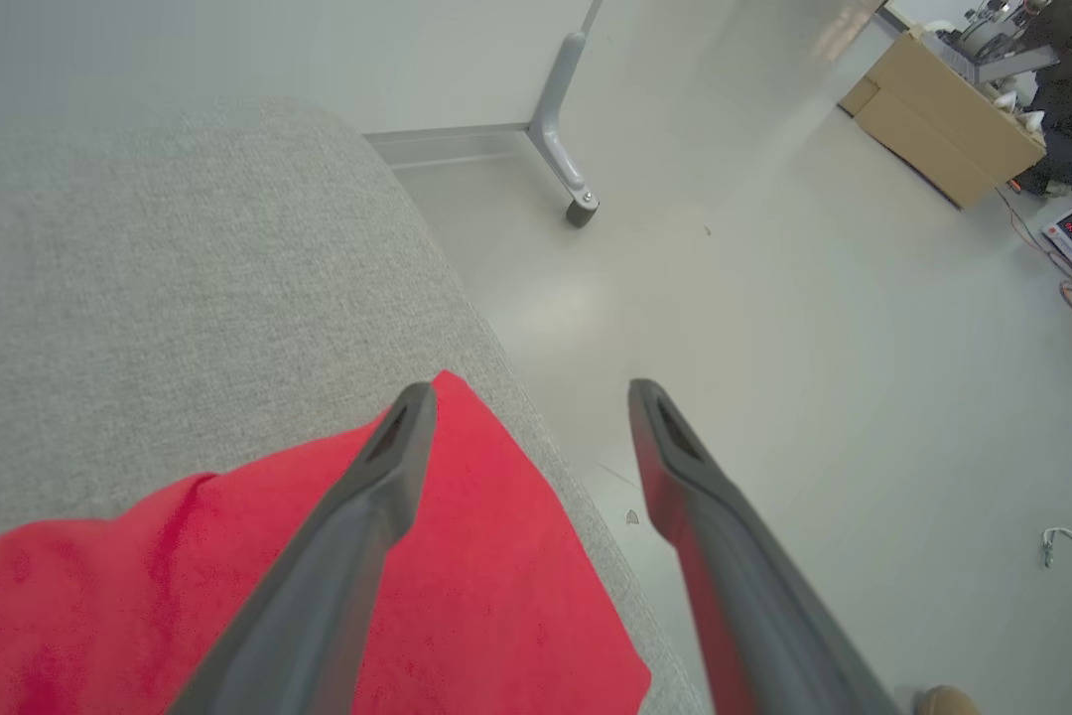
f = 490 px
> To slip past the cardboard box located at (921, 110) without contact, should the gripper travel along the left or right part of the frame?
(A) left (B) right
A
> Assuming x increases rightward, does the cardboard box located at (921, 110) have a smaller x-coordinate than the image's centre pixel?
(A) no (B) yes
A
